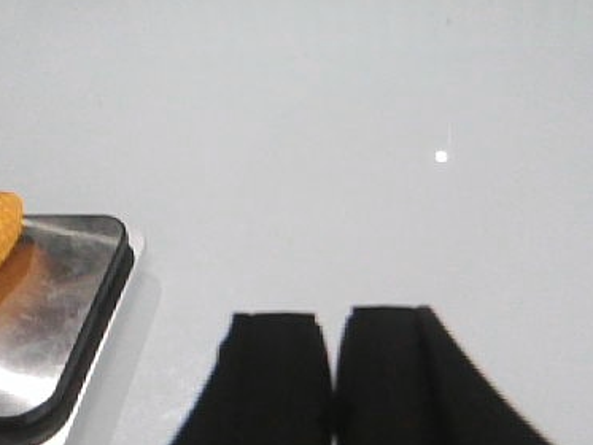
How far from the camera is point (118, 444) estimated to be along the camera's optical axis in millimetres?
391

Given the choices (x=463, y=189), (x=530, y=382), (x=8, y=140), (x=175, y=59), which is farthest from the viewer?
(x=175, y=59)

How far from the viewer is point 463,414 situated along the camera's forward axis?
0.087 metres

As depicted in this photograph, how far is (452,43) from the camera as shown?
66.0cm

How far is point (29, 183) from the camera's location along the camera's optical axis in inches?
22.23

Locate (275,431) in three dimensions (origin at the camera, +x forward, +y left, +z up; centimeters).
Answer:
(8.8, 0.2, -2.3)

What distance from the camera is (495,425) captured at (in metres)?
0.084

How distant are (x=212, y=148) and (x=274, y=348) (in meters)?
0.478

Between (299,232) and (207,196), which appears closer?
(299,232)

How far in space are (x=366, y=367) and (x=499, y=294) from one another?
0.354 metres

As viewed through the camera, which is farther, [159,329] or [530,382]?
[159,329]

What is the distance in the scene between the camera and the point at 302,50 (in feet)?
2.222

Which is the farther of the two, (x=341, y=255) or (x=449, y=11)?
(x=449, y=11)

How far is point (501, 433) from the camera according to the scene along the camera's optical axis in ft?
0.271

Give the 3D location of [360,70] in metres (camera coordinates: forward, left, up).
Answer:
(0.641, -0.053, 0.126)

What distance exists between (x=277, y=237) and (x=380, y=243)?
0.065 metres

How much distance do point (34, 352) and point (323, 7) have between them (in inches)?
18.39

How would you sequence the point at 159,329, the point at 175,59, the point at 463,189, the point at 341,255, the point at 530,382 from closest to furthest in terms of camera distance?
the point at 530,382
the point at 159,329
the point at 341,255
the point at 463,189
the point at 175,59

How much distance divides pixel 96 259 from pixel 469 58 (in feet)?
1.177

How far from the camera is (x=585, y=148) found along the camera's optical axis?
529 millimetres

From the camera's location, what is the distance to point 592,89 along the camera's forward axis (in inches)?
22.93

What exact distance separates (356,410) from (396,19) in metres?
0.652

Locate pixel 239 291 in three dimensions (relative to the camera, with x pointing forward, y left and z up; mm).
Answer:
(461, 33, -40)
